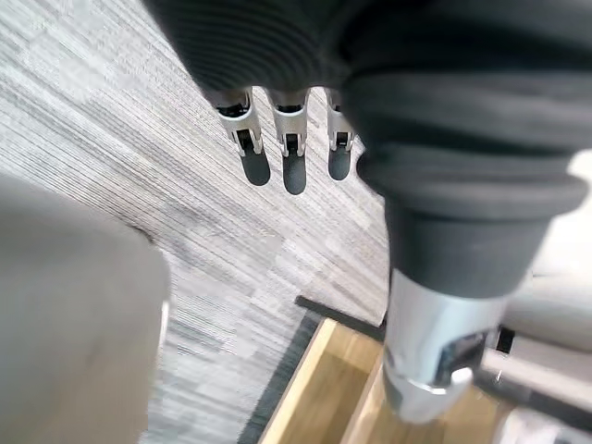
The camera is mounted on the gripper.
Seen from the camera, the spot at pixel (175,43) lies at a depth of 6.8 centimeters.
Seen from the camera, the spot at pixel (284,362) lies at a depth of 61.8 centimeters.
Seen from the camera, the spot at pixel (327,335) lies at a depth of 56.0 centimeters.
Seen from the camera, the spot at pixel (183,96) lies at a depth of 50.5 centimeters.
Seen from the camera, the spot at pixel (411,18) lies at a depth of 4.4 centimeters.
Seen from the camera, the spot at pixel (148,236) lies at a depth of 48.0 centimeters.
